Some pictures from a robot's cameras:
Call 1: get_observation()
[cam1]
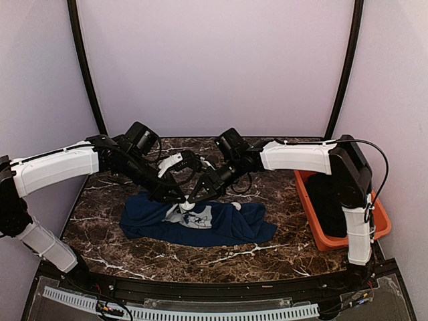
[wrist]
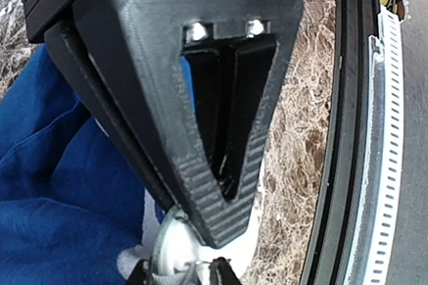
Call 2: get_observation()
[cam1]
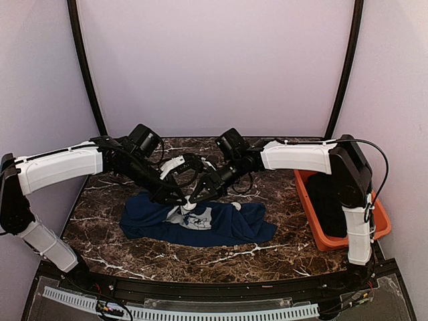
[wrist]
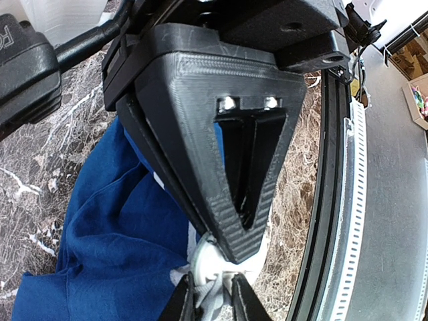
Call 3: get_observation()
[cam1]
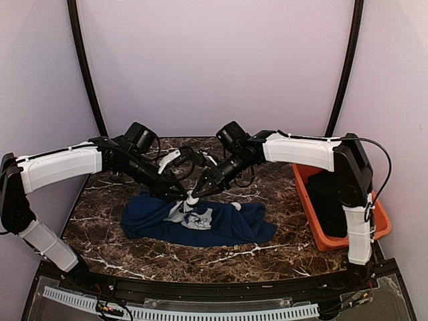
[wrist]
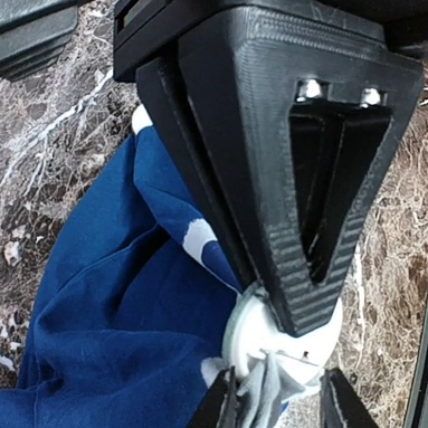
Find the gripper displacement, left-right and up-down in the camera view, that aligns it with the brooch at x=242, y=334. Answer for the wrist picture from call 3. left: 10 millimetres, up: 16 millimetres
